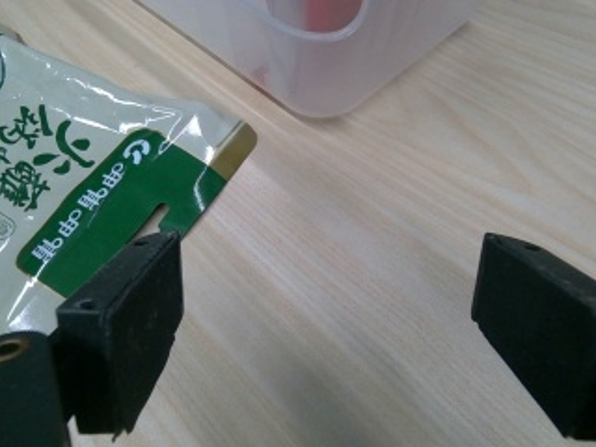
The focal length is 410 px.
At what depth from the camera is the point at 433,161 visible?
0.583 ft

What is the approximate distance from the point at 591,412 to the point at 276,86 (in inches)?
6.34

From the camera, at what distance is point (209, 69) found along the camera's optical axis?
210mm

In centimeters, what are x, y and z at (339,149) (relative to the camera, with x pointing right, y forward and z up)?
(1.9, 18.1, 3.3)

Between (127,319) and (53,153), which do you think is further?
(53,153)

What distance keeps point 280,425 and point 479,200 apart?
0.12m

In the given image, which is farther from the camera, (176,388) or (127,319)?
(176,388)

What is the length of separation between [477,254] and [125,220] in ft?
0.45

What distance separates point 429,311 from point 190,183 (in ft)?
0.34

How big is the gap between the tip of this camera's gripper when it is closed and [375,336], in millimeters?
46

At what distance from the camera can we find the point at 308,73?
0.16 metres

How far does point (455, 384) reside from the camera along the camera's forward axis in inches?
5.16

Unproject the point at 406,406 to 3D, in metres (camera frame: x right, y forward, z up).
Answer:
(0.034, 0.128, -0.058)

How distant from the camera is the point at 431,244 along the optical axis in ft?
0.51

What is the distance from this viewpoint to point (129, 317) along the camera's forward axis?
0.07 m

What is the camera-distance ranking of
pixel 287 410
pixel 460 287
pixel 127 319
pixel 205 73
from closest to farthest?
pixel 127 319
pixel 287 410
pixel 460 287
pixel 205 73

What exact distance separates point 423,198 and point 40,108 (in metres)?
0.17

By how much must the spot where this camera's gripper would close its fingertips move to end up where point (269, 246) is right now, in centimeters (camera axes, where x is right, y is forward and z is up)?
(-1.7, 4.5, -0.3)

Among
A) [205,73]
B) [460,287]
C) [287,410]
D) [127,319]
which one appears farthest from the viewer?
[205,73]

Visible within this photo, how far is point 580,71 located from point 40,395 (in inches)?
9.95

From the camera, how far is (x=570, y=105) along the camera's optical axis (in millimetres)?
194

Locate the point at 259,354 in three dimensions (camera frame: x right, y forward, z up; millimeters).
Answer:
(-13, 136, -44)

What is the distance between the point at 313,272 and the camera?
5.97 inches

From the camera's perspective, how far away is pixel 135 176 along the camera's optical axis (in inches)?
6.46

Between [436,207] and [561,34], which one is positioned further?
[561,34]

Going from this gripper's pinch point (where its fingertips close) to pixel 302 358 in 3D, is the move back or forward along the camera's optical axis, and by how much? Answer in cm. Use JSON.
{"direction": "forward", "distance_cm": 2.3}

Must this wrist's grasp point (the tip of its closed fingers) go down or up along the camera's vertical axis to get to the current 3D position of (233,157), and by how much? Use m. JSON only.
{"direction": "up", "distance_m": 0.035}
